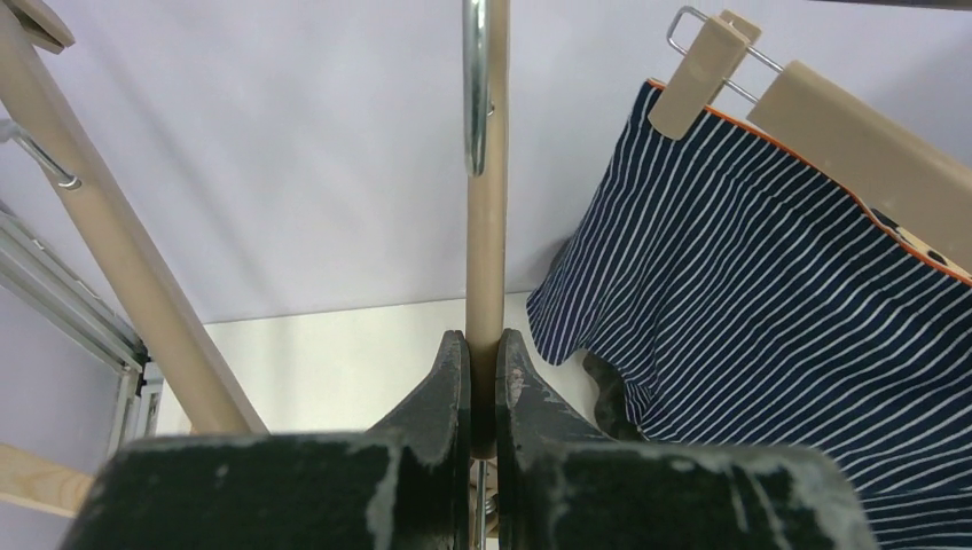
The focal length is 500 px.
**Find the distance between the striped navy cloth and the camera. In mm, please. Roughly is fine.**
roughly 278 millimetres

